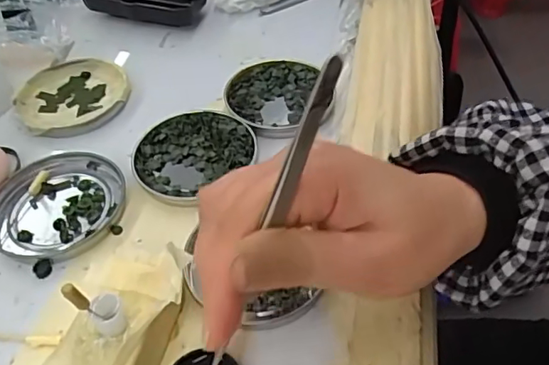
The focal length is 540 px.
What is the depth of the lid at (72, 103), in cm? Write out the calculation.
Opposite edges: (18, 117), (129, 79)
Real size ≈ 8.7 cm
Apparent size = √((129 - 18)² + (117 - 79)²) = 117 px
Distance = focal length · real size / apparent size = 540 · 8.7 / 117 = 40.2 cm
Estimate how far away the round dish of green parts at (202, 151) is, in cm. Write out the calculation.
Opposite edges: (140, 184), (240, 121)
Real size ≈ 7.8 cm
Apparent size = √((240 - 140)² + (184 - 121)²) = 118 px
Distance = focal length · real size / apparent size = 540 · 7.8 / 118 = 35.7 cm
